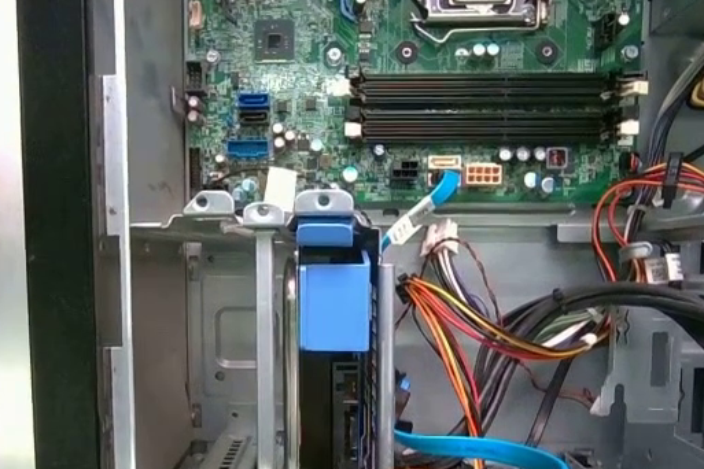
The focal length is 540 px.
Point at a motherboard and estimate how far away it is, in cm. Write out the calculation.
Location: (368, 80)
Endpoints: (185, 86), (645, 86)
Size in the image = 645 - 185 = 460 px
Actual size ≈ 24.0 cm
Distance = focal length * actual size / size in the image = 540 * 24.0 / 460 = 28.2 cm
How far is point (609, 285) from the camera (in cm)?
24.5
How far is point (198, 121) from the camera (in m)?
0.295
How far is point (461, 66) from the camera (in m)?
0.295
